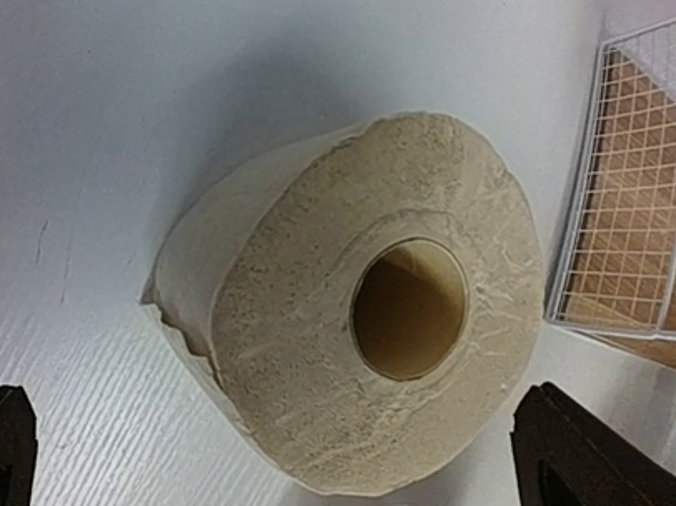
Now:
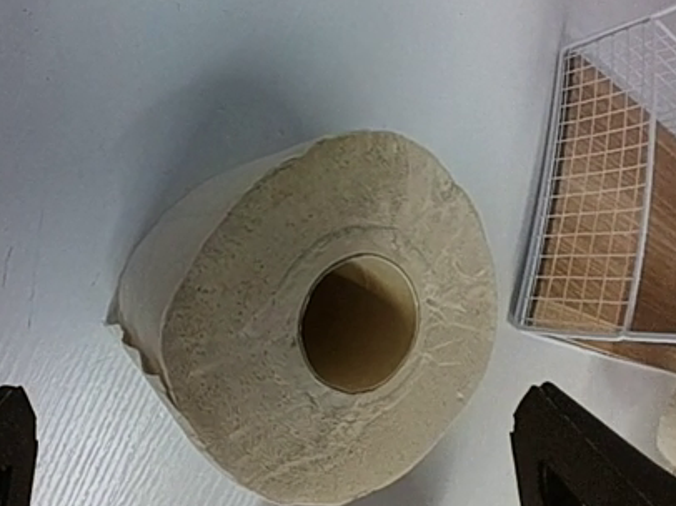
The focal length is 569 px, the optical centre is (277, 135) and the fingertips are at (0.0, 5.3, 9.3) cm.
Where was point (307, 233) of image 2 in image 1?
[362, 215]
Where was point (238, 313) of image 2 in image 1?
[290, 295]
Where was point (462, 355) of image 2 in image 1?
[507, 345]
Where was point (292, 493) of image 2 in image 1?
[334, 481]
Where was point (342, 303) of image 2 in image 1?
[391, 288]
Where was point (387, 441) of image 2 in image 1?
[430, 431]
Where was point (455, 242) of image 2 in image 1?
[506, 230]
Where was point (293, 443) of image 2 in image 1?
[338, 430]
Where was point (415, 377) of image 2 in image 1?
[461, 366]
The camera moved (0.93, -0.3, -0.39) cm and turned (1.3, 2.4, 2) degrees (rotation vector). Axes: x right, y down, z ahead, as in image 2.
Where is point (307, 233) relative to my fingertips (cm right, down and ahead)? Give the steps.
Same point in image 1: (362, 215)
Lens distortion: small
Corrected for the turn = (362, 215) rotated by (-1.3, -2.4, -2) degrees = (341, 225)
Parallax in x = 341 - 307 = 34 px
Pixels from centre = 341 - 277 = 64 px
Depth = (focal length · move right - pixels from centre · move ahead) / parallax = (569 · 0.93 - 64 · (-0.39)) / 34 = (529.17 - (-24.96)) / 34 = 554.13 / 34 = 16.3 cm
Right of the camera = (x - centre x) · depth / focal length = (307 - 277) · 16.3 / 569 = 0.9 cm
Down from the camera = (y - centre y) · depth / focal length = (233 - 135) · 16.3 / 569 = 2.8 cm
Offset = (right, down, depth) - fingertips = (0.9, 2.8, 16.3) - (0.0, 5.3, 9.3) = (0.9, -2.5, 7.0) cm
Would closing now pinch that exact spot? no
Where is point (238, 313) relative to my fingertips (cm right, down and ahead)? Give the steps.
Same point in image 1: (290, 295)
Lens distortion: too large to triangulate
Depth ≈ 14.3 cm
Right of the camera ≈ -1.0 cm
Down from the camera ≈ 4.7 cm
Offset = (right, down, depth) - fingertips = (-1.0, 4.7, 14.3) - (0.0, 5.3, 9.3) = (-1.0, -0.6, 5.0) cm
Would closing now pinch that exact spot? no
